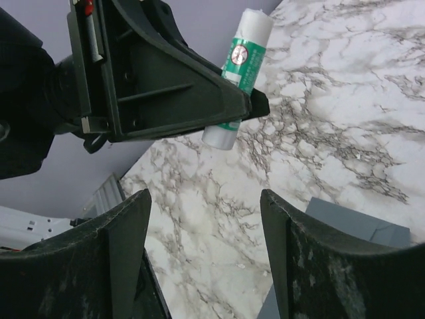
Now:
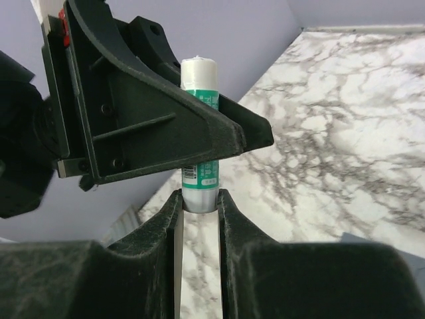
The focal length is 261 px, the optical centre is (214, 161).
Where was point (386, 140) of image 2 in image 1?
[360, 107]
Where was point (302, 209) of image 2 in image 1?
[275, 175]
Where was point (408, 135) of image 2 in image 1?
[382, 101]
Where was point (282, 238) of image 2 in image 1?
[254, 204]
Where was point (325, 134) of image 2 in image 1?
[303, 101]
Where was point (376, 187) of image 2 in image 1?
[346, 153]
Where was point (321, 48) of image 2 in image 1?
[306, 11]
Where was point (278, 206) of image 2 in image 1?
[253, 172]
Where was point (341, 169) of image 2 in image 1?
[315, 136]
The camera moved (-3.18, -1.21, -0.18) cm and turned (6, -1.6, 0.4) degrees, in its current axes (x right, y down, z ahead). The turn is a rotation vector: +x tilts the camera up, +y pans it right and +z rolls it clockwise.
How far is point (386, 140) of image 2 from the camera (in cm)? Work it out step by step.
In image 1: (360, 107)
Lens distortion: small
With the camera's turn undone = (360, 107) rotated by (-6, 1.6, -0.4) degrees = (367, 133)
Disparity in x = 367 - 386 = -19 px
Pixels from centre = 367 - 214 = 153 px
Depth = (focal length * move right - pixels from centre * move ahead) / disparity = (261 * (-3.18) - 153 * (-0.18)) / (-19) = (-829.98 - (-27.54)) / (-19) = -802.44 / (-19) = 42.2 cm
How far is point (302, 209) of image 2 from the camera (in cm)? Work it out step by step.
In image 1: (275, 175)
Lens distortion: small
With the camera's turn undone = (275, 175) rotated by (-6, 1.6, -0.4) degrees = (284, 202)
Disparity in x = 284 - 302 = -18 px
Pixels from centre = 284 - 214 = 70 px
Depth = (focal length * move right - pixels from centre * move ahead) / disparity = (261 * (-3.18) - 70 * (-0.18)) / (-18) = (-829.98 - (-12.6)) / (-18) = -817.38 / (-18) = 45.4 cm
